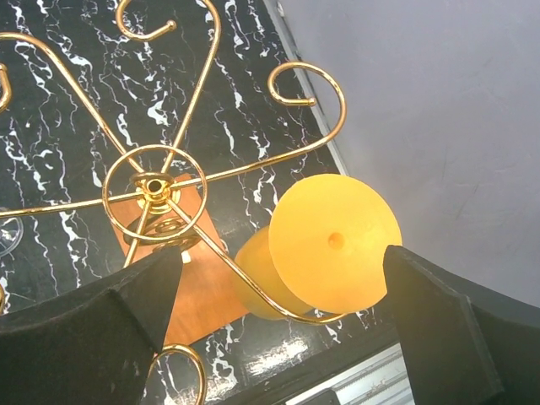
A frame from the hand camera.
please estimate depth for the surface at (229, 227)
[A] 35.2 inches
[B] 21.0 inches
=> [B] 21.0 inches
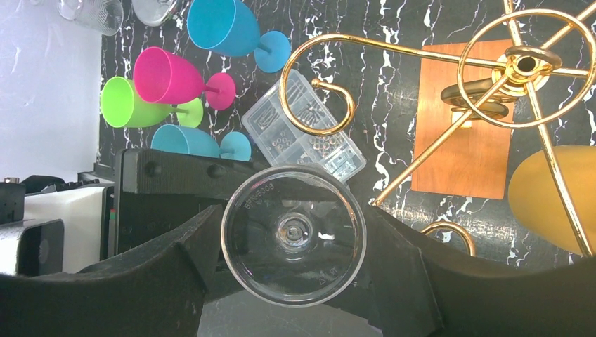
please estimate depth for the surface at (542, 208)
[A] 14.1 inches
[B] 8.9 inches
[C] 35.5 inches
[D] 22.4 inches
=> [B] 8.9 inches
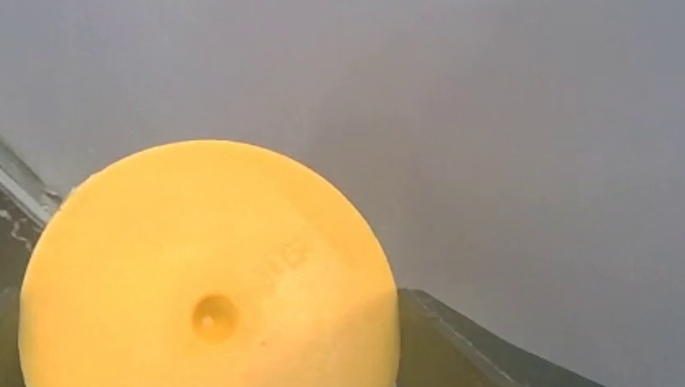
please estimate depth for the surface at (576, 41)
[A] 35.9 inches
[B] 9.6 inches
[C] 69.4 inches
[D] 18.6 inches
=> [B] 9.6 inches
